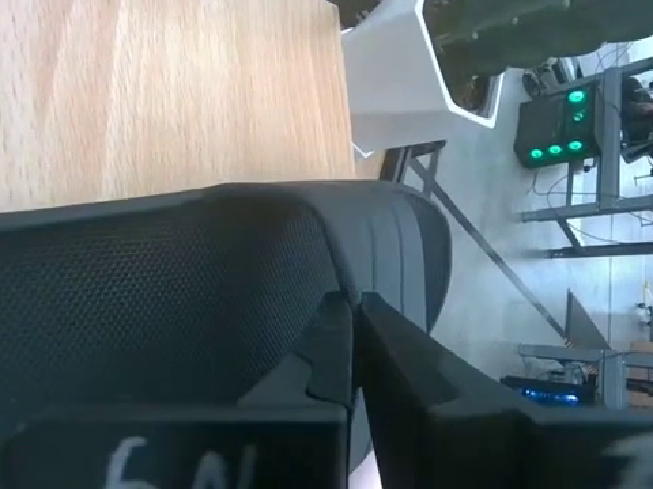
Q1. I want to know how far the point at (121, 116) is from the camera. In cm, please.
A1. 14.2 centimeters or so.

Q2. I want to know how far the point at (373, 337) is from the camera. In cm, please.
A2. 8.0 centimeters or so.

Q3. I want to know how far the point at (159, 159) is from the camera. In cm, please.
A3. 15.1 centimeters or so.

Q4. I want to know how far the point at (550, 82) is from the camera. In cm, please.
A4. 343.4 centimeters or so.

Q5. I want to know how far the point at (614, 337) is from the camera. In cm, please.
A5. 427.0 centimeters or so.

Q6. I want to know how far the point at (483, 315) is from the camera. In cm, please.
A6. 253.4 centimeters or so.

